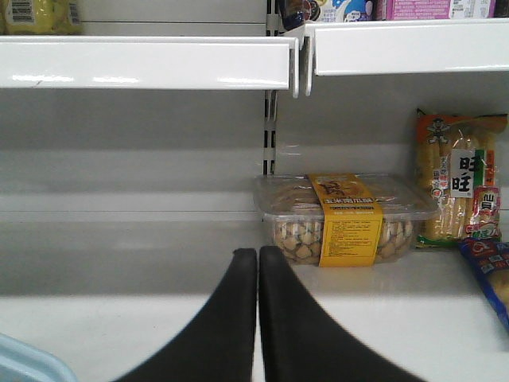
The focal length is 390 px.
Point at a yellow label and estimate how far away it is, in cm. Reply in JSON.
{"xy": [346, 219], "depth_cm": 50.3}
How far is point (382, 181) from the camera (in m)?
0.613
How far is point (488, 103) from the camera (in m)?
0.613
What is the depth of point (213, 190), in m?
0.665
